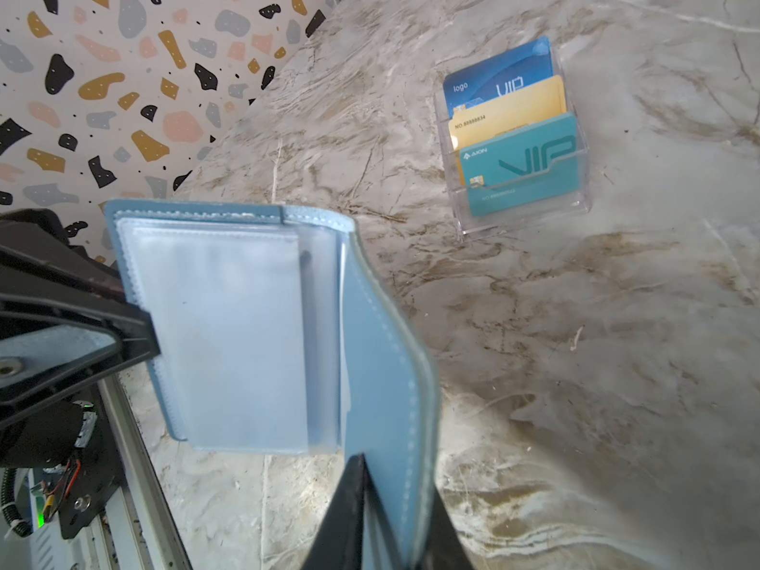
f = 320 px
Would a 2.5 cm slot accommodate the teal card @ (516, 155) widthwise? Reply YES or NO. NO
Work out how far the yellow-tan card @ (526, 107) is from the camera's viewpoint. I'd estimate 25.9 cm.
